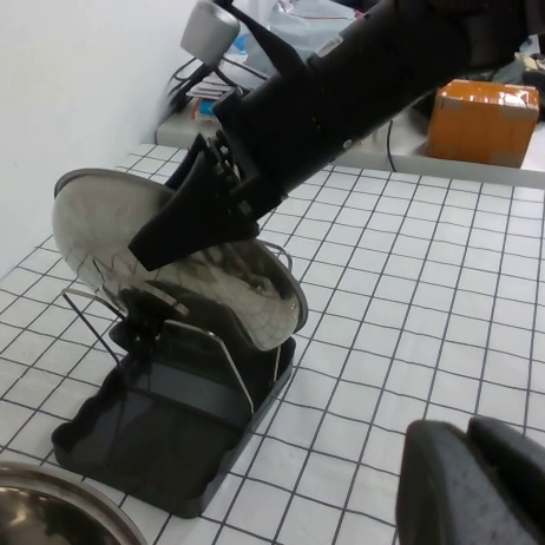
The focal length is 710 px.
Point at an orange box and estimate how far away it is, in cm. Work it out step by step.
Location: (485, 111)
Edges: (479, 162), (488, 82)
Size in pixels = sqrt((488 - 479)**2 + (162 - 82)**2) = 81 px
True size ~ 11.1 cm
Depth = focal length * true size / size in pixels = 710 * 11.1 / 81 = 97.3 cm
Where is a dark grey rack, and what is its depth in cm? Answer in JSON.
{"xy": [156, 454], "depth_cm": 59.7}
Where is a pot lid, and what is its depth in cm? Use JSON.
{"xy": [98, 231], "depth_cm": 51.1}
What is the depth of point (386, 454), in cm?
58.7
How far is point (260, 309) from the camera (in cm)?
51.4
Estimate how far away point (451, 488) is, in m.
0.088
